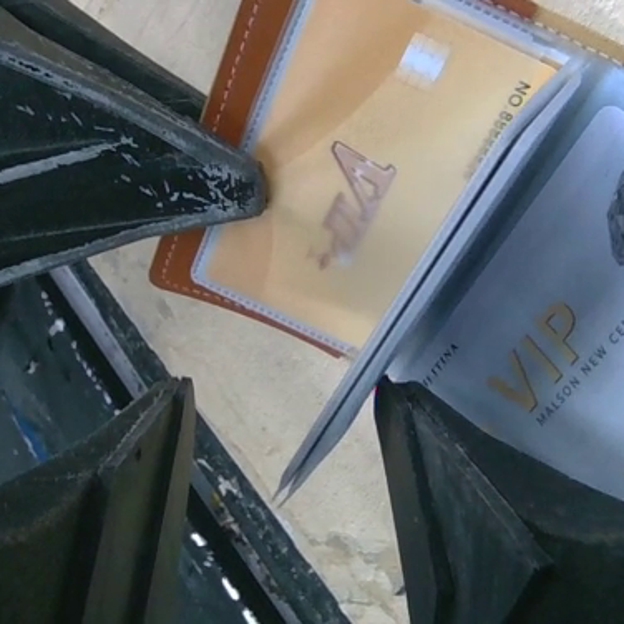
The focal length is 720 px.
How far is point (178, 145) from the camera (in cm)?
15.6
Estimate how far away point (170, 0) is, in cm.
24.6
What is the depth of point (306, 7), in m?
0.151
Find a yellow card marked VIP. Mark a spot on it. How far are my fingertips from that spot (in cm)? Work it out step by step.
Where the fingertips would meet: at (289, 364), depth ≈ 14.8 cm
Yellow card marked VIP: at (405, 88), depth ≈ 15.4 cm
Forward = object depth - fingertip depth = 15.4 - 14.8 = 0.6 cm
Right of the fingertips ≈ 2.5 cm
Down from the fingertips ≈ -5.8 cm
Straight-line distance = √(forward² + right² + down²) = √(0.6² + 2.5² + (-5.8)²) = 6.3 cm
